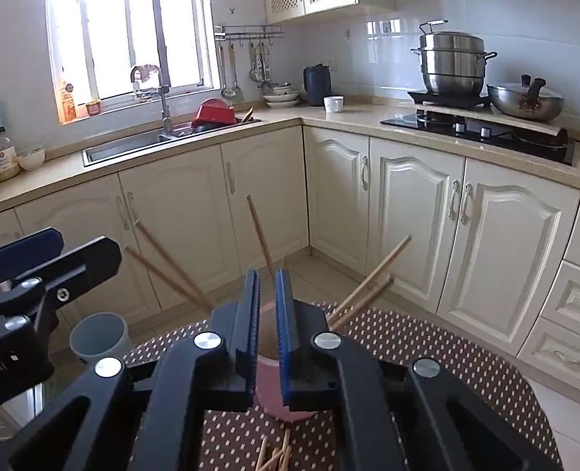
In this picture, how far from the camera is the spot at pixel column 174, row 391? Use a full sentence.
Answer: The distance from the camera to the spot at pixel column 174, row 391 comes out to 6.3 cm.
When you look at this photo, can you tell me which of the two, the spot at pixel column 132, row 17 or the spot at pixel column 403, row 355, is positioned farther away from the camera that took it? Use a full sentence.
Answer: Of the spot at pixel column 132, row 17 and the spot at pixel column 403, row 355, the one sitting further away is the spot at pixel column 132, row 17.
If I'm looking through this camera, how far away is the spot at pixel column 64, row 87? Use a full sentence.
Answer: The spot at pixel column 64, row 87 sits 117.2 cm from the camera.
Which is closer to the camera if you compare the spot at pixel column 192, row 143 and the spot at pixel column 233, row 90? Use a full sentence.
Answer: Of the spot at pixel column 192, row 143 and the spot at pixel column 233, row 90, the one in front from the camera's view is the spot at pixel column 192, row 143.
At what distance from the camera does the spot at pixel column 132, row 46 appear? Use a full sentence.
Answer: The picture puts the spot at pixel column 132, row 46 at a depth of 135.0 cm.
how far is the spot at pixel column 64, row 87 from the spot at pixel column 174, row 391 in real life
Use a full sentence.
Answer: As the crow flies, the spot at pixel column 174, row 391 to the spot at pixel column 64, row 87 is 173.1 cm.
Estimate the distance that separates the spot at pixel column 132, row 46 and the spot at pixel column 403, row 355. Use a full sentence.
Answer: The 3D distance between the spot at pixel column 132, row 46 and the spot at pixel column 403, row 355 comes to 181.4 cm.
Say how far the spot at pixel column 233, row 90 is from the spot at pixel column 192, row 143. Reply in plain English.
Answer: Straight-line distance, the spot at pixel column 233, row 90 to the spot at pixel column 192, row 143: 76.8 cm.
